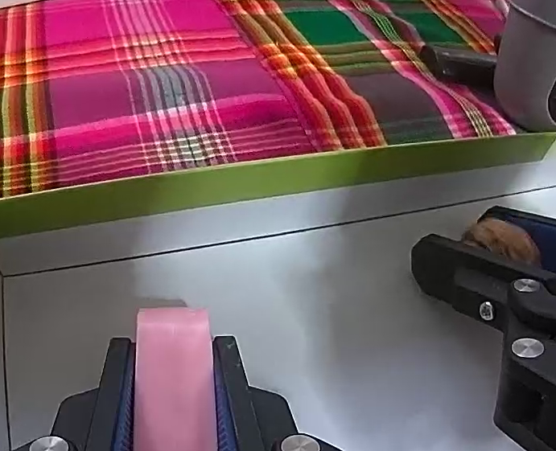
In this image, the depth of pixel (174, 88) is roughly 19.5 centimetres.
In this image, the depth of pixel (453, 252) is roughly 13.8 centimetres.
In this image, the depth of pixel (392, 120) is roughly 20.5 centimetres.
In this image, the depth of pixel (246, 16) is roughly 24.4 centimetres.
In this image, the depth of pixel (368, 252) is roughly 16.0 centimetres.
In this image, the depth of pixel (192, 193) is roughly 12.8 centimetres.
